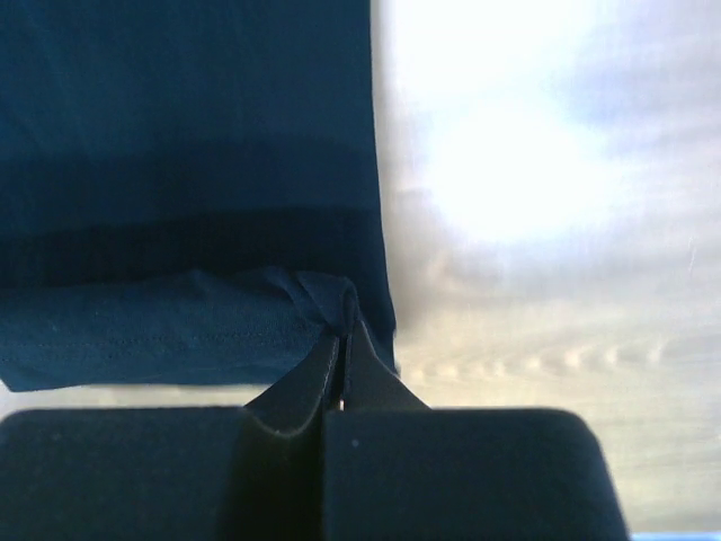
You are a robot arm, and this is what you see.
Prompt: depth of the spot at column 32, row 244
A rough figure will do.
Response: 215 millimeters

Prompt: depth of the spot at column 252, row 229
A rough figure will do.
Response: 209 millimeters

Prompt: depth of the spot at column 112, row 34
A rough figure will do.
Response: 169 millimeters

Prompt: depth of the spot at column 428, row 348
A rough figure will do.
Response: 251 millimeters

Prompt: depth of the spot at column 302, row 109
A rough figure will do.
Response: 181 millimeters

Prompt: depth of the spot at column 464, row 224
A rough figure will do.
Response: 210 millimeters

